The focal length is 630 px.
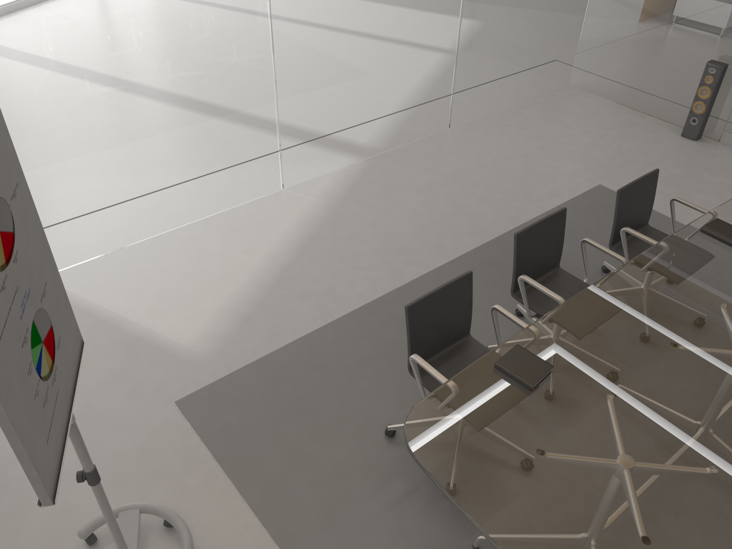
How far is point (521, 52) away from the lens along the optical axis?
243 inches

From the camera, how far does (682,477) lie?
2.23m

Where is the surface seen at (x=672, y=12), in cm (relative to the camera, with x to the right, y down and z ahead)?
(282, -241, 583)

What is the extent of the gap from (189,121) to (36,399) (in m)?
2.92

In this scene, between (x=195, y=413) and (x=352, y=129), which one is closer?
(x=195, y=413)

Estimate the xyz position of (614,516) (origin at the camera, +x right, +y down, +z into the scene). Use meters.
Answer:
(0.83, 0.80, 2.11)

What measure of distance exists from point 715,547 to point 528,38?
5.21m

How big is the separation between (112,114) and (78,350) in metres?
2.23

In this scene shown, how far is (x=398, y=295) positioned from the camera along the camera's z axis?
4.10m

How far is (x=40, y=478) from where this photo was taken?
169cm

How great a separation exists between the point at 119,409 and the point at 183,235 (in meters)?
1.60

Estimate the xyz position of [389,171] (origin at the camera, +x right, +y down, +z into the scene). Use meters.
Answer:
(0.20, -0.88, 5.39)

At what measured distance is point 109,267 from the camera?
14.0 ft

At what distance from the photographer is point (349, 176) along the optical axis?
5303 mm

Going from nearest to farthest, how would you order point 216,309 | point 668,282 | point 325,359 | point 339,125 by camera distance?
point 668,282
point 325,359
point 216,309
point 339,125

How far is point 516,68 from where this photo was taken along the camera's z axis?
6.25 m

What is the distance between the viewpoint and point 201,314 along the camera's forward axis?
3.92m

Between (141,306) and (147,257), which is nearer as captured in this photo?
(141,306)

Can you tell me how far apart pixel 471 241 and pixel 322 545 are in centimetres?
251

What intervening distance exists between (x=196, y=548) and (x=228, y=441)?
561 mm

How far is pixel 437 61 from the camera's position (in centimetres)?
550

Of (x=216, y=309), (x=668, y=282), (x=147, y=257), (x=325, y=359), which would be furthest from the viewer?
(x=147, y=257)

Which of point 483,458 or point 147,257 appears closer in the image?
point 483,458
